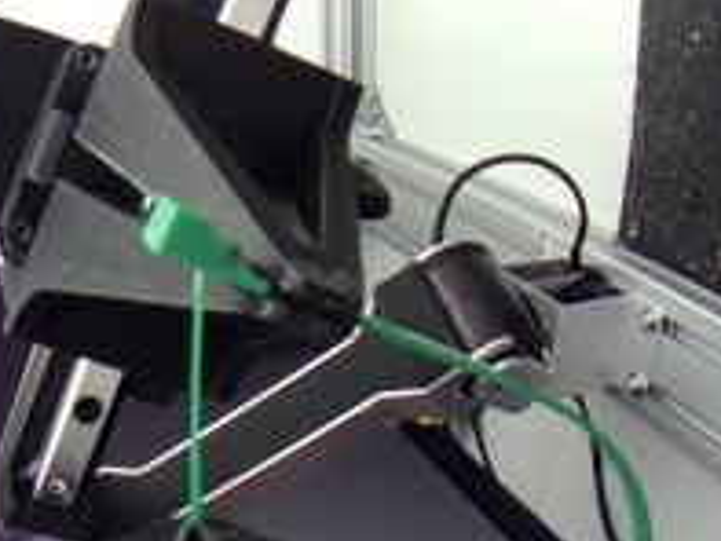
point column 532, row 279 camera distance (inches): 18.7
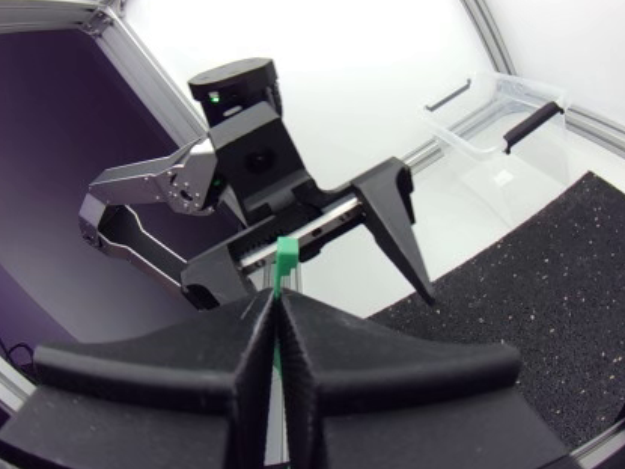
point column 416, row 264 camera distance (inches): 6.3
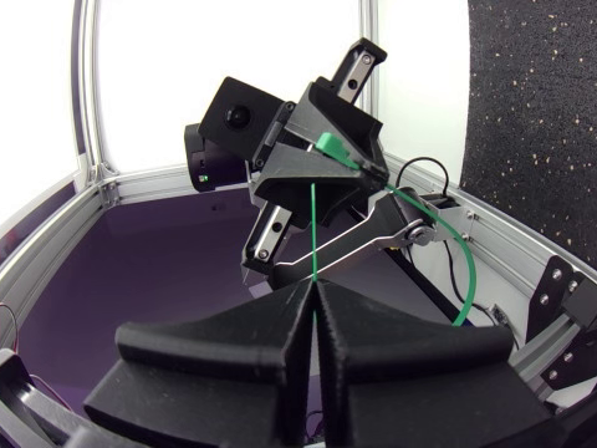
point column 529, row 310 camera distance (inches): 10.6
